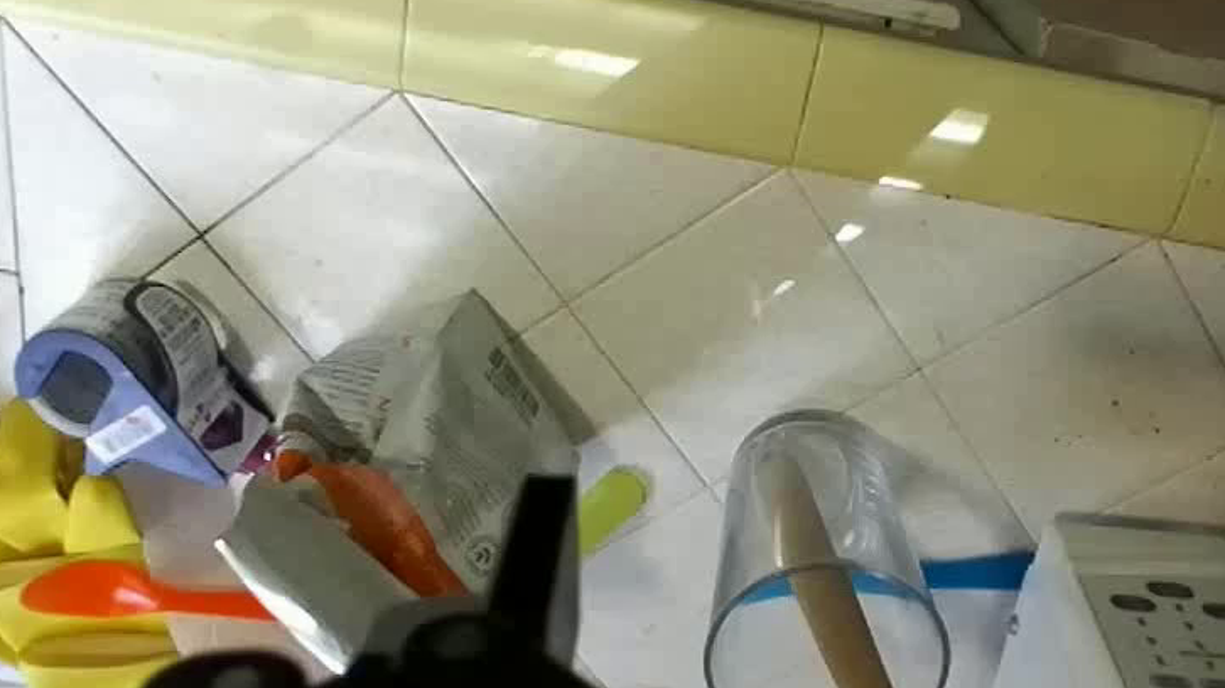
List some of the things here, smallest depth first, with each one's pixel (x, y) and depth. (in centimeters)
1. blue tape dispenser: [132, 370], 48.0 cm
2. red plastic spoon: [81, 587], 53.4 cm

